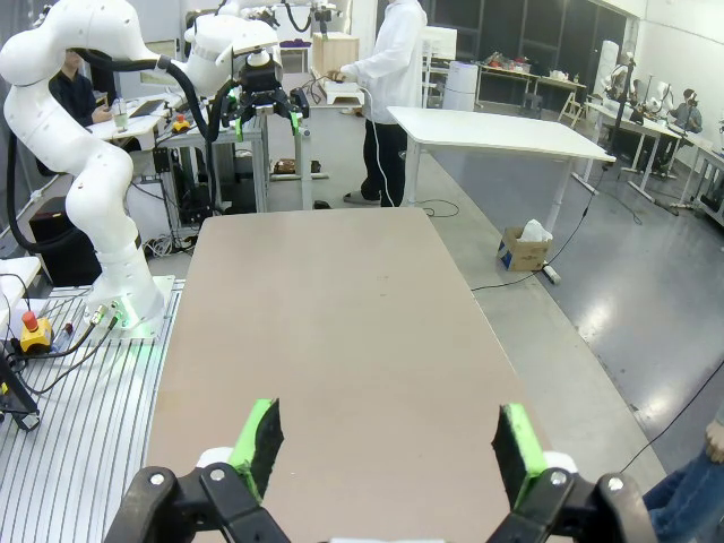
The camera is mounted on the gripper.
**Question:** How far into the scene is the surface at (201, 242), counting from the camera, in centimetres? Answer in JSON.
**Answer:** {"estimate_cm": 94.3}

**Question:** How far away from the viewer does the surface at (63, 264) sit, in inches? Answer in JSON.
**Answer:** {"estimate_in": 78.4}

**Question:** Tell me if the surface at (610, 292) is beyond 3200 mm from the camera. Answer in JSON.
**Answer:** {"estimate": false}

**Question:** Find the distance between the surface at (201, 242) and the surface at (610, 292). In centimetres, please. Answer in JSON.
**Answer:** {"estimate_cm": 248.4}

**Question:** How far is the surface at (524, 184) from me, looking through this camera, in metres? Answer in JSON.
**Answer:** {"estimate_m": 3.614}

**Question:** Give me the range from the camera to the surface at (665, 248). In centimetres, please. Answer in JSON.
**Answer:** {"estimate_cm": 290.4}

